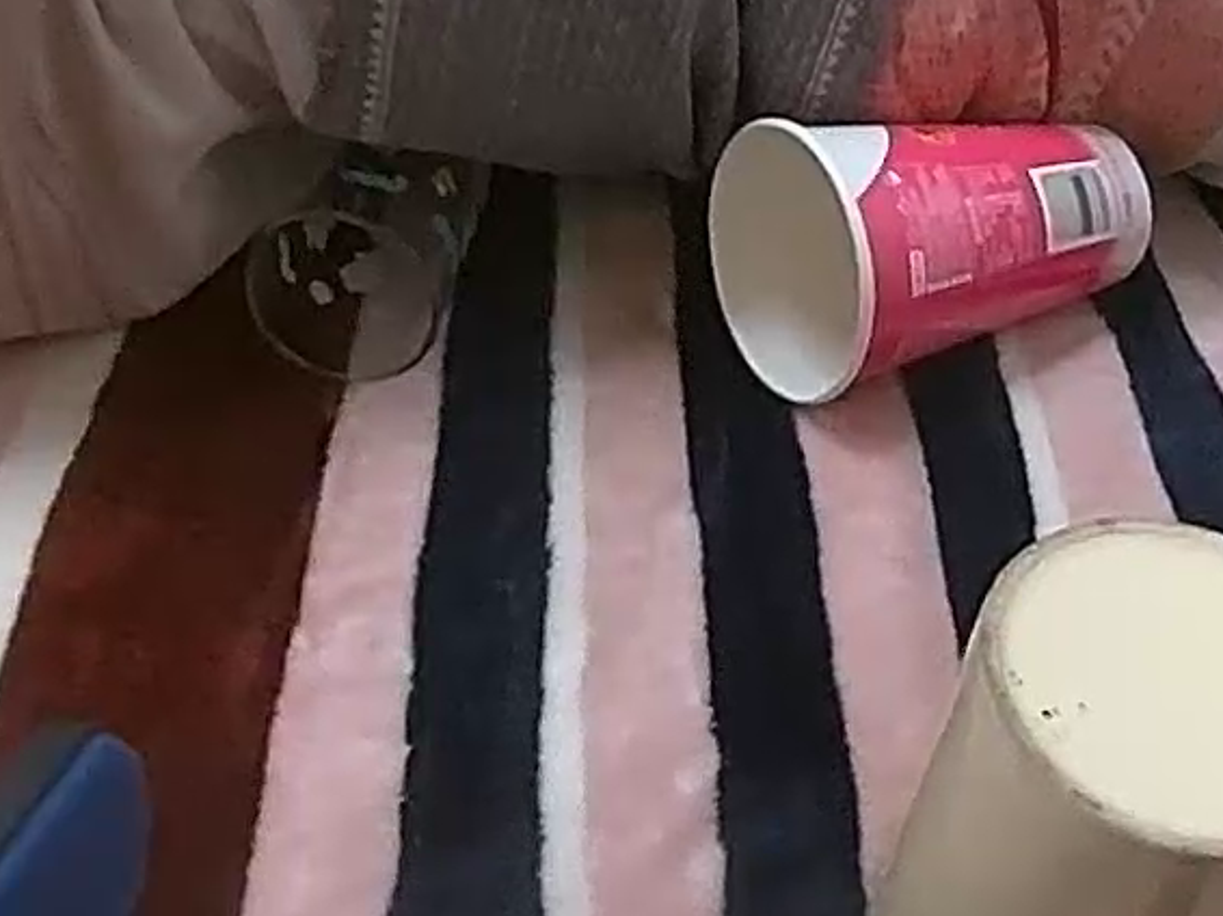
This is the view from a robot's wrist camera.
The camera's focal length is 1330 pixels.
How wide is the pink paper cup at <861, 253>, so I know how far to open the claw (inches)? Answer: Looks like 2.6 inches.
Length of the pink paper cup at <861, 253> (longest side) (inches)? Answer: Looks like 5.4 inches.
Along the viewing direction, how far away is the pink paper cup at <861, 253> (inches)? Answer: Close to 13.6 inches.
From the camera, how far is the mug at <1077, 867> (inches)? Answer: It's about 8.2 inches away.
